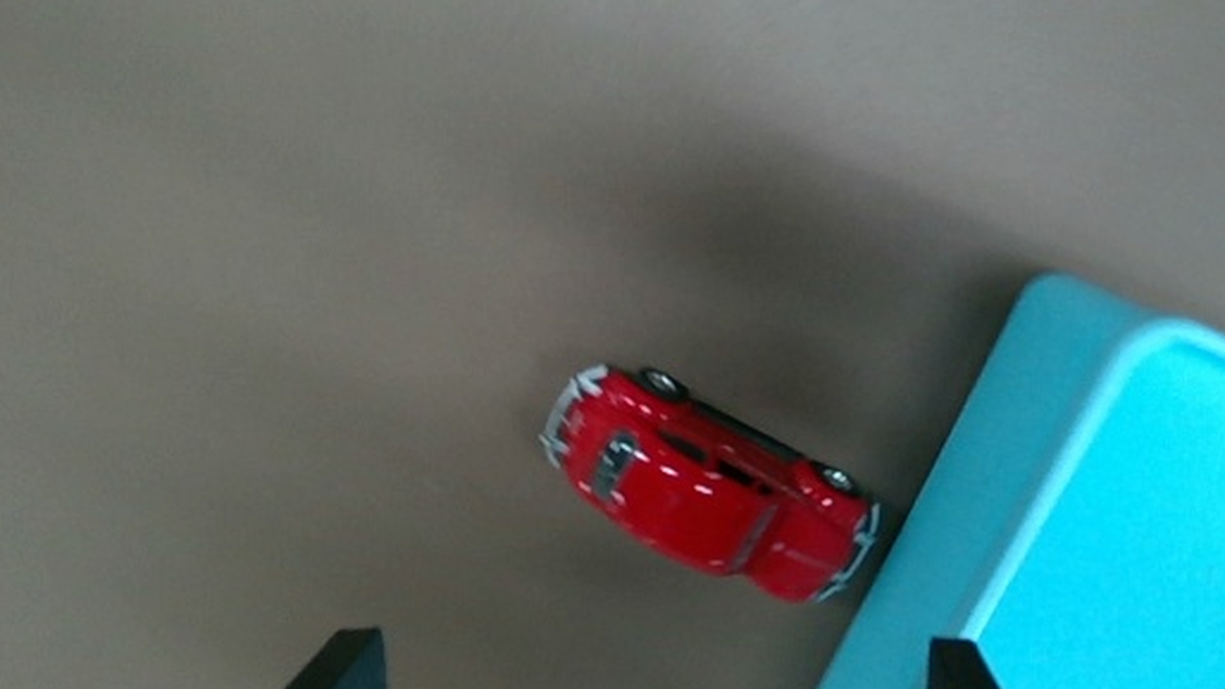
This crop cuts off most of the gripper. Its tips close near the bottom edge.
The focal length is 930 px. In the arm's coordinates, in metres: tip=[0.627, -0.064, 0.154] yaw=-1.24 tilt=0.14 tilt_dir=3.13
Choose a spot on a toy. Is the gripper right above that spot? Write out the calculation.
Toy: at (706, 487)
Where the gripper would land: (712, 379)
Error right in the picture ≈ 0.000 m
Error up in the picture ≈ -0.024 m
Picture right, in the arm's axes = (cos(yaw), sin(yaw)) = (cos(-1.24), sin(-1.24)) = (0.325, -0.946)
Picture up, in the arm's axes = (-sin(yaw), cos(yaw)) = (0.946, 0.325)
Move = error right · picture right + error up · picture up = 0.000 · (0.325, -0.946) + (-0.024) · (0.946, 0.325) = (-0.023, -0.008) m
Target = tip + move = (0.627, -0.064) + (-0.023, -0.008) = (0.604, -0.072) m
Distance to move = √((-0.023)² + (-0.008)²) = 0.024 m
Lined up (within 0.02 m)? 0.024 ≥ 0.02, so no
